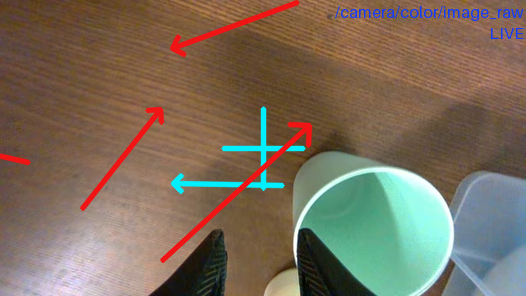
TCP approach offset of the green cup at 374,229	63 millimetres.
